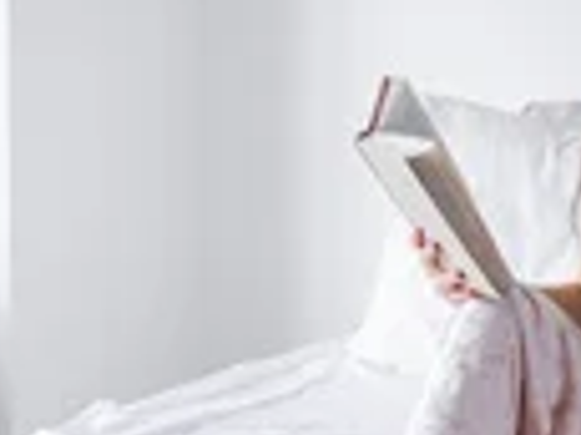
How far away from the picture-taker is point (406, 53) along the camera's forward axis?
4065mm

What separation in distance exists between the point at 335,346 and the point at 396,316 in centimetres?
18

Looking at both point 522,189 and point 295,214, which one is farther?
point 295,214

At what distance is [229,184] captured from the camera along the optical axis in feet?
14.2

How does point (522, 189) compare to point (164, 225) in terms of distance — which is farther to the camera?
point (164, 225)

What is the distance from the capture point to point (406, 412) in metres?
3.49

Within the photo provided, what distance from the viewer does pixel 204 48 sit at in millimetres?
4310

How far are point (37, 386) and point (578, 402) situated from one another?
4.61 feet

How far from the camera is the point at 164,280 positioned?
438cm

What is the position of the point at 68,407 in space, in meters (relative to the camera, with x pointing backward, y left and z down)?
(-4.34, 0.29, 0.25)

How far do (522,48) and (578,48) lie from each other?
0.28 ft

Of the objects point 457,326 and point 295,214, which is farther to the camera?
point 295,214

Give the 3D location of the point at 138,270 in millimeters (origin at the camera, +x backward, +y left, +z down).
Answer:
(-4353, 199, 70)

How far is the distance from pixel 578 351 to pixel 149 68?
134 cm

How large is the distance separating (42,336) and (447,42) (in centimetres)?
68

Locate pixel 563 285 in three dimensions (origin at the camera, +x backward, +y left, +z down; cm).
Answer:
(-322, -26, 7)

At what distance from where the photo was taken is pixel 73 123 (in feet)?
13.8

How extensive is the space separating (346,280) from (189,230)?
0.96ft

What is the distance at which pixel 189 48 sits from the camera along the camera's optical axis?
4.31 metres

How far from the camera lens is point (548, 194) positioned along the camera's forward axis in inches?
138

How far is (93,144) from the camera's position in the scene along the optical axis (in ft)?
13.9
